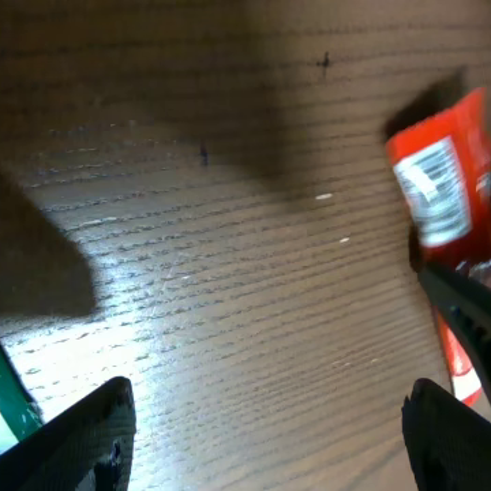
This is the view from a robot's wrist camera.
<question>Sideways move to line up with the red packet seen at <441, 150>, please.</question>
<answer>right 2.0 inches</answer>
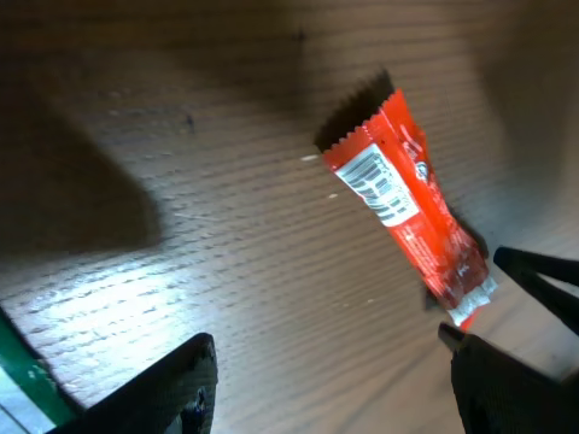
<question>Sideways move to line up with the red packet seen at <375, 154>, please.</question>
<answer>right 0.6 inches</answer>
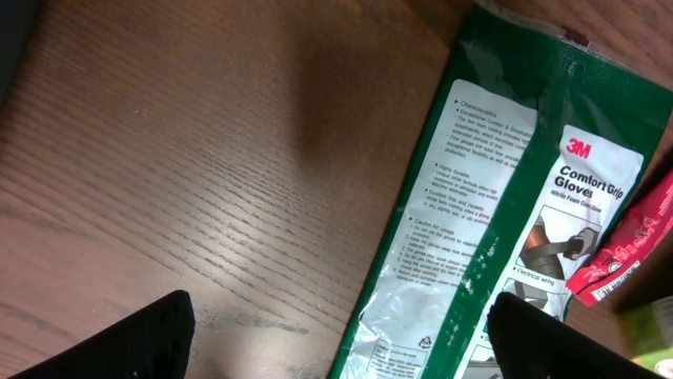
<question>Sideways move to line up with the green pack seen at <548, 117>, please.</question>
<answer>right 4.6 inches</answer>
